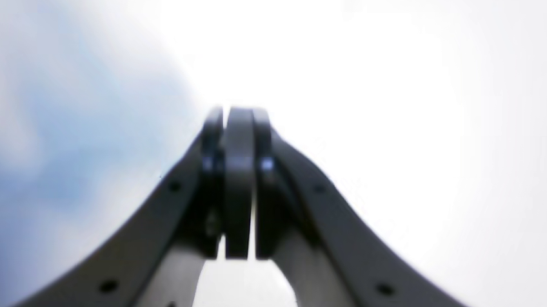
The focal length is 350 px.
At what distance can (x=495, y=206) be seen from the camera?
0.708ft

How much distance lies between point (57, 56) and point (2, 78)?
3.1cm

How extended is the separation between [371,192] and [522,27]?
0.392ft

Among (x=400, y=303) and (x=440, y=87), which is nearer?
(x=400, y=303)

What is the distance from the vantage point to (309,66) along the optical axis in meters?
0.19

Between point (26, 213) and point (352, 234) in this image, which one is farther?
point (26, 213)

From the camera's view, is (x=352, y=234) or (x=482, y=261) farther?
(x=482, y=261)

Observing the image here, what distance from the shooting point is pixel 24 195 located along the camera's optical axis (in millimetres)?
178

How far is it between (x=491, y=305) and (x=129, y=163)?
0.759 feet

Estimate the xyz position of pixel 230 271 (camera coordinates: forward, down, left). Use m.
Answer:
(0.200, 0.068, 0.025)

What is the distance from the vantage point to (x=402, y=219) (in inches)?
8.21

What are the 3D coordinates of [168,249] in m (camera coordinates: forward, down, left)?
(0.065, 0.018, 0.020)

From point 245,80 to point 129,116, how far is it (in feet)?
0.21

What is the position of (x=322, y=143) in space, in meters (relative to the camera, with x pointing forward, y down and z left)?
(0.196, -0.005, -0.026)

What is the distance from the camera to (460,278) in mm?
219

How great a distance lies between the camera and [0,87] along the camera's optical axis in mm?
170

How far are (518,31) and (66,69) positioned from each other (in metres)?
0.24

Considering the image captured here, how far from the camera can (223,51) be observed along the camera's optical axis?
0.597ft

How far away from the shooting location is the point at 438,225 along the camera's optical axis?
0.696 feet

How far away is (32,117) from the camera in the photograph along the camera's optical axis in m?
0.17

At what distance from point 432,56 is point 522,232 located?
0.12 meters
